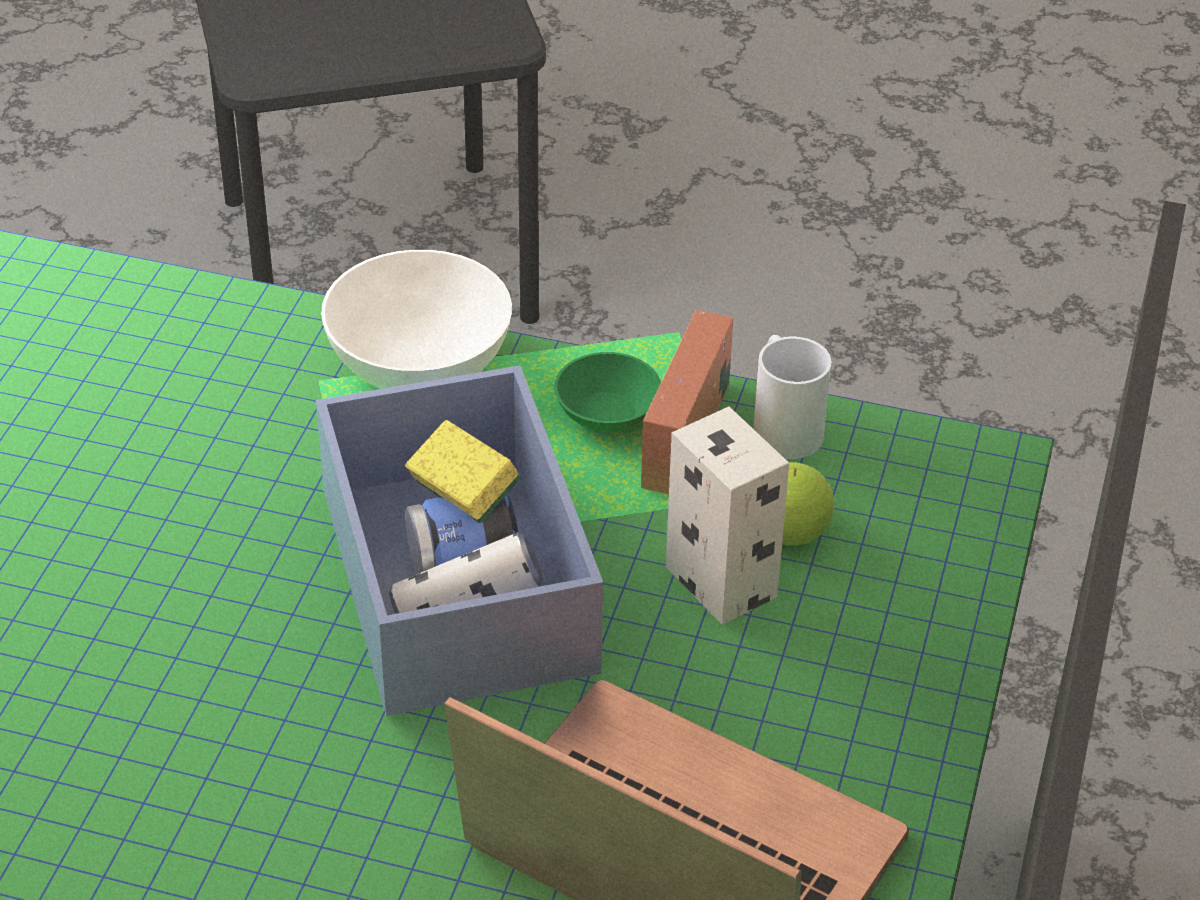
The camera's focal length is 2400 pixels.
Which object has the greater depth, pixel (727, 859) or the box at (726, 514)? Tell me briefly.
That would be the box at (726, 514).

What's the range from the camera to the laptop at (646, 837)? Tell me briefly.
The depth is 1.86 metres.

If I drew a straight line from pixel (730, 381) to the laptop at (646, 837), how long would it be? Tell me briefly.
Looks like 0.74 metres.

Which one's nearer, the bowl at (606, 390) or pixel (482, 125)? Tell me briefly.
The bowl at (606, 390), it seems.

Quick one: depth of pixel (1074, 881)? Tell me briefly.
Roughly 2.78 metres.

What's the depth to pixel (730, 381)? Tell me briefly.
Pixel (730, 381) sits about 2.49 metres away.

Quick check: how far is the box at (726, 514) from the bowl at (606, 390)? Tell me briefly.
The distance is about 0.36 metres.

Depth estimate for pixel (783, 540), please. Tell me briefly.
Maybe 2.28 metres.

